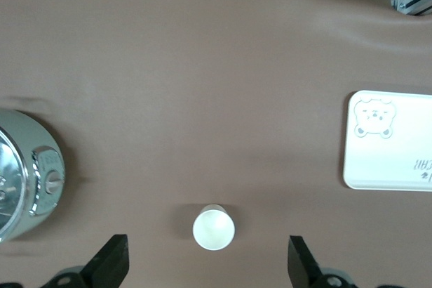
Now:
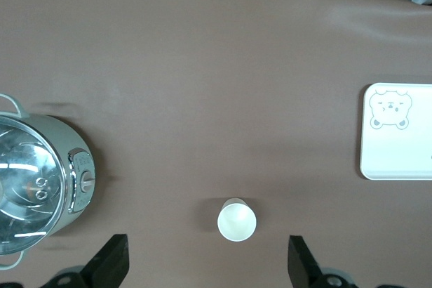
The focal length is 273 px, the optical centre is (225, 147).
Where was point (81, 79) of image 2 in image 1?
[53, 73]
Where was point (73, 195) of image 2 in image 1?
[36, 197]
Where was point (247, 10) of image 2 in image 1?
[233, 10]
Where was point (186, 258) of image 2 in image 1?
[160, 267]
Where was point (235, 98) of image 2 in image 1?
[217, 100]
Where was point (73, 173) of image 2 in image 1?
[36, 173]
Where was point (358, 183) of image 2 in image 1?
[340, 192]
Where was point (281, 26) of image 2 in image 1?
[267, 28]
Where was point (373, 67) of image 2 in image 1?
[358, 75]
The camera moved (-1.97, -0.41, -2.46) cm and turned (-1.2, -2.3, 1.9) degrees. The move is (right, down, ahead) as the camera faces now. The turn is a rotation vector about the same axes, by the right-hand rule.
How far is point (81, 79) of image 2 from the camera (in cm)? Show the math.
Match in image 1: (53, 73)
Lens distortion: small
With the camera's turn undone = (53, 73) rotated by (1.2, 2.3, -1.9) degrees = (65, 74)
Shift in x = 65 - 81 = -16 px
Pixels from centre = 65 - 225 = -160 px
Depth = (focal length · move right - pixels from centre · move ahead) / shift = (273 · (-1.97) - (-160) · (-2.46)) / (-16) = (-537.81 - 393.6) / (-16) = -931.41 / (-16) = 58.2 cm
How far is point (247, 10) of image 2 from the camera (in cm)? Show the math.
Match in image 1: (233, 10)
Lens distortion: small
With the camera's turn undone = (233, 10) rotated by (1.2, 2.3, -1.9) degrees = (239, 2)
Shift in x = 239 - 247 = -8 px, too small to triangulate
Depth ≈ 58.8 cm
